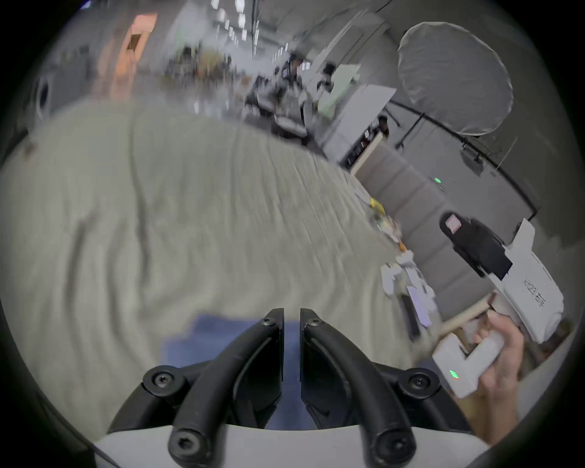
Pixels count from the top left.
Q: Which is nearer in depth, point (x=199, y=119) or point (x=336, y=309)?
A: Measured from the camera, the closer of point (x=199, y=119) and point (x=336, y=309) is point (x=336, y=309).
Q: Please tell me the depth of point (x=364, y=376) as seen from the camera. Measure in cm.
A: The camera is separated from point (x=364, y=376) by 4.6 cm.
Q: Okay, point (x=269, y=127) versus point (x=157, y=178): which one's closer to the camera?
A: Measured from the camera, the closer of point (x=269, y=127) and point (x=157, y=178) is point (x=157, y=178).
Q: need distance point (x=157, y=178) to point (x=269, y=127)
Measure in cm.
A: The vector from point (x=157, y=178) to point (x=269, y=127) has a length of 330.6 cm.
Q: Which sits closer to the camera, point (x=252, y=313) or point (x=388, y=240), in this frame?
A: Between point (x=252, y=313) and point (x=388, y=240), the one more in the foreground is point (x=252, y=313).
